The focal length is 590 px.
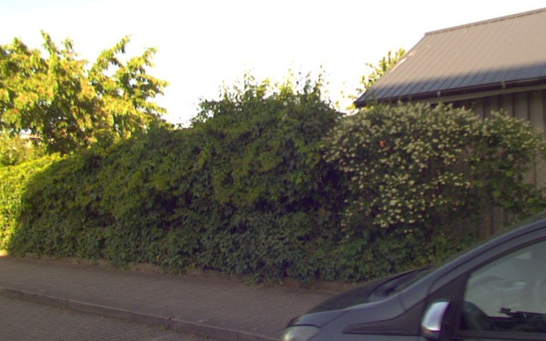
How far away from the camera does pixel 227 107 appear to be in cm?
862

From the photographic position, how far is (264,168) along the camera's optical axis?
299 inches

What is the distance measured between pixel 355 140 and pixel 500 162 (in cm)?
152

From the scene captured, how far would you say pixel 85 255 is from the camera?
10.5 metres

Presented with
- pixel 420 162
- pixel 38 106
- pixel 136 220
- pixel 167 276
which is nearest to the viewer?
pixel 420 162

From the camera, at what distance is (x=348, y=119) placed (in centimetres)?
786

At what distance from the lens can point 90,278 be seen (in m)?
8.90

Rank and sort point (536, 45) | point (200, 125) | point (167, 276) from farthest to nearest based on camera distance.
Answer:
point (167, 276)
point (200, 125)
point (536, 45)

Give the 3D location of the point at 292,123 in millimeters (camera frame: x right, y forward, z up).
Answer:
(238, 7448, 564)

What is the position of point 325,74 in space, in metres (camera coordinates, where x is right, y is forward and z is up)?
(0.67, 7.76, 1.22)

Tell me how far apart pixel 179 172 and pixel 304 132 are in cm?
210

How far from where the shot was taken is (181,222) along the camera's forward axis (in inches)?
363

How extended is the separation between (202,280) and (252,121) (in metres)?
2.30

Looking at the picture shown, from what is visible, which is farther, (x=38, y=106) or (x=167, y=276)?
(x=38, y=106)

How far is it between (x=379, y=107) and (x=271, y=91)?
2.22m

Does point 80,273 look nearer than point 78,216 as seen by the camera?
Yes

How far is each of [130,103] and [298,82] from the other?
8.79 metres

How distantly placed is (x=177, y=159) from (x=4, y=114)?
670cm

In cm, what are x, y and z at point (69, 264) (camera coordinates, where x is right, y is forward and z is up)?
(-375, 1072, -169)

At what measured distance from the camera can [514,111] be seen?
669cm

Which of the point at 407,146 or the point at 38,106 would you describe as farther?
the point at 38,106

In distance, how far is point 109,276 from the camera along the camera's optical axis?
918 cm

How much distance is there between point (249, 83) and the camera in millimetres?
8059
